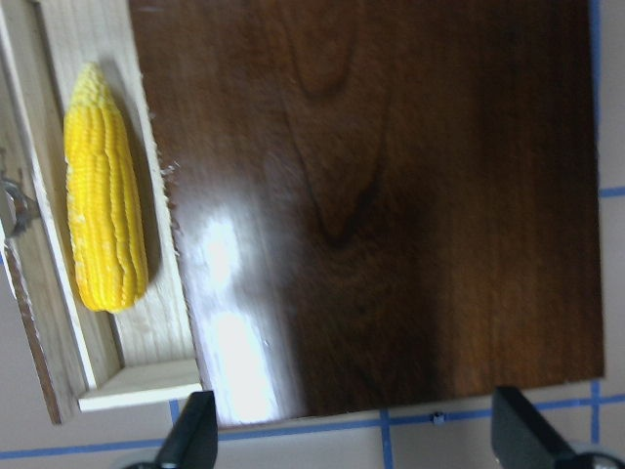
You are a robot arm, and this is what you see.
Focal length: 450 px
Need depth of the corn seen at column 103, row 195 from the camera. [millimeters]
The corn seen at column 103, row 195 sits about 318 mm away.
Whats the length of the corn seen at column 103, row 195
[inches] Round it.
Best guess, 7 in.
